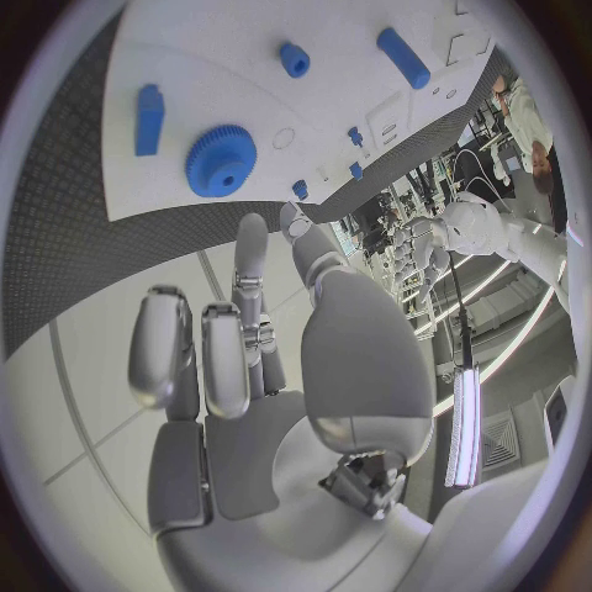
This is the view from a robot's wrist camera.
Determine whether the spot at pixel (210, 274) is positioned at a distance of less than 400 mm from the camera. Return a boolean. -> False
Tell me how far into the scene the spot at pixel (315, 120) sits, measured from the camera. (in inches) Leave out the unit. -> 5.1
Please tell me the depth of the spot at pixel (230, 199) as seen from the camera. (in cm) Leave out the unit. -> 18.5
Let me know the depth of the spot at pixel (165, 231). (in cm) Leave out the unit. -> 15.8
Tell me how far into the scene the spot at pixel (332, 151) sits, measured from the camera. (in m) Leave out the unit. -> 0.195
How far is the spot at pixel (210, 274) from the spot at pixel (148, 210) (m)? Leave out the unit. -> 0.844
